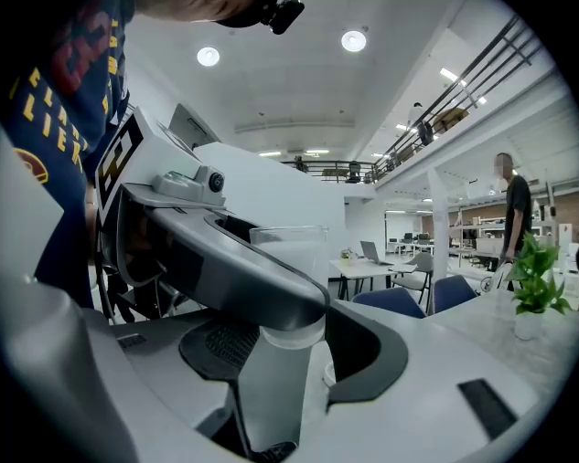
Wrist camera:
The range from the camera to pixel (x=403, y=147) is 306.6 cm.
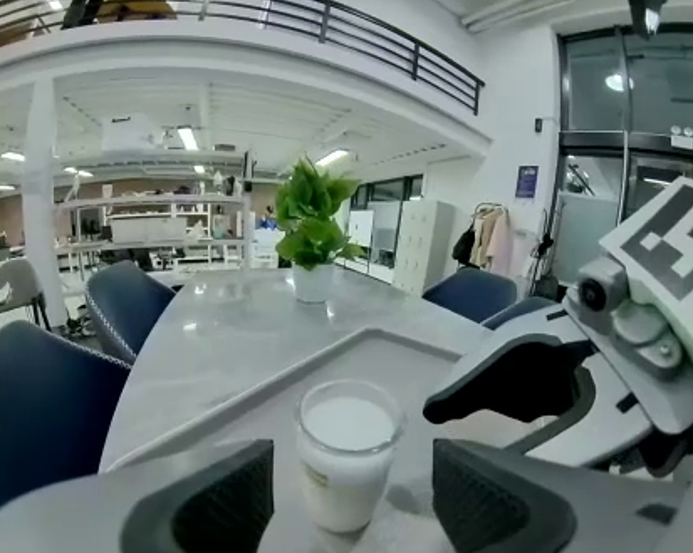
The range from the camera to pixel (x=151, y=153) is 200.2 cm.
